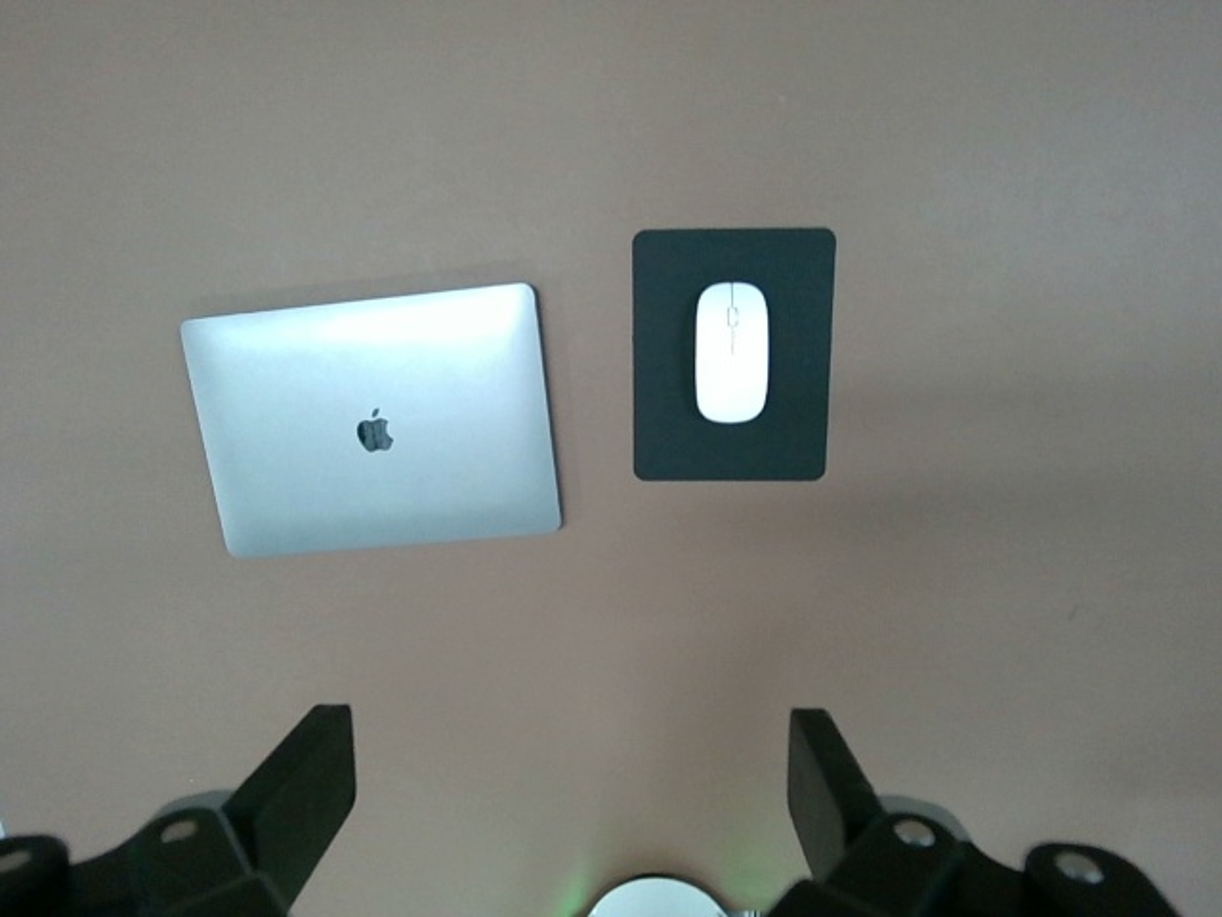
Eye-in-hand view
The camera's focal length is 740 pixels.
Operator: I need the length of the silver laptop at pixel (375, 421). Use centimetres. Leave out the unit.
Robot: 30.5
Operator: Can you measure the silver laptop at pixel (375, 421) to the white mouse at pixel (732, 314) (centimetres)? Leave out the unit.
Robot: 31.4
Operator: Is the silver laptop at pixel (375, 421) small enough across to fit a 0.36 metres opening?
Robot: yes
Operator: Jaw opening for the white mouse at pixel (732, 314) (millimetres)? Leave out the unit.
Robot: 59
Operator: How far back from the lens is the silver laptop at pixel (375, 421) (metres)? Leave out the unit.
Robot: 0.635
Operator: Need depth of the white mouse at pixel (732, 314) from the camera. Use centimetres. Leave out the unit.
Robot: 59.3
